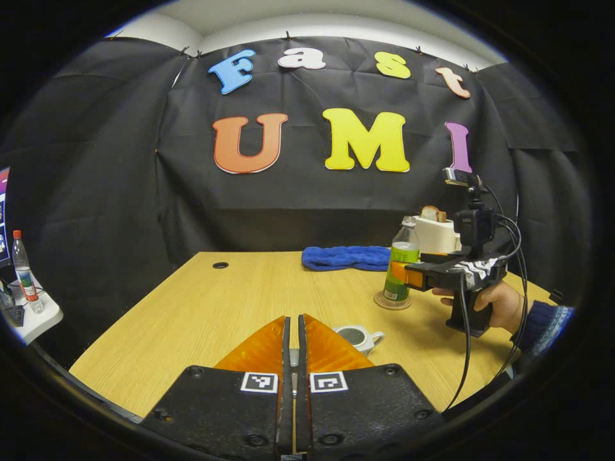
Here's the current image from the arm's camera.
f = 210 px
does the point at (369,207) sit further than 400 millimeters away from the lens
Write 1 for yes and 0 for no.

1

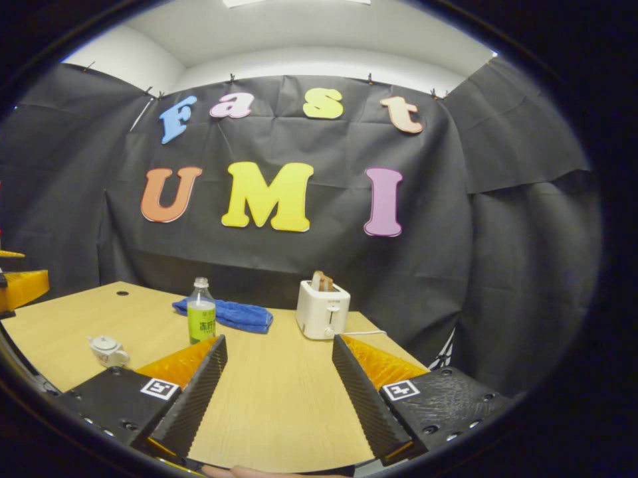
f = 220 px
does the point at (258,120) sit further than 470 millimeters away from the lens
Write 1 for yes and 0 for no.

1

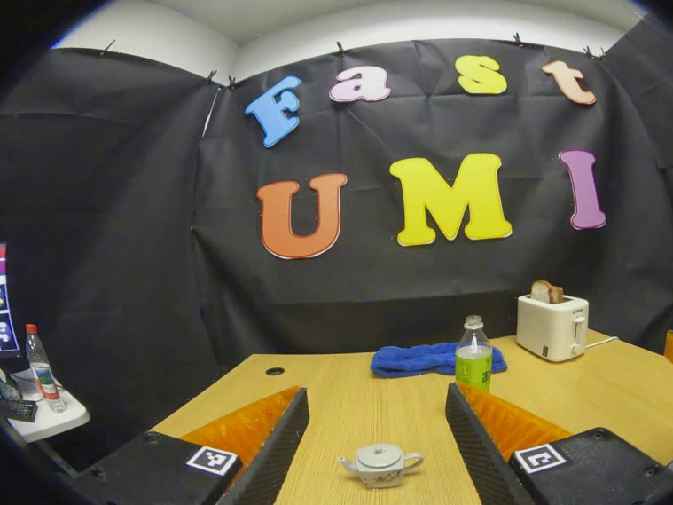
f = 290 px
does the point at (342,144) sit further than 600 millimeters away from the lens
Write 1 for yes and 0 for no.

1

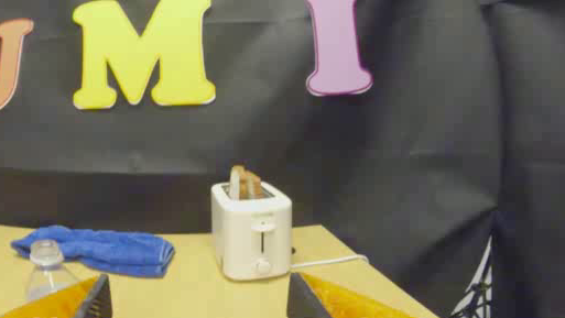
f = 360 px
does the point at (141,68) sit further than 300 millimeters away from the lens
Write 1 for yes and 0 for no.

1

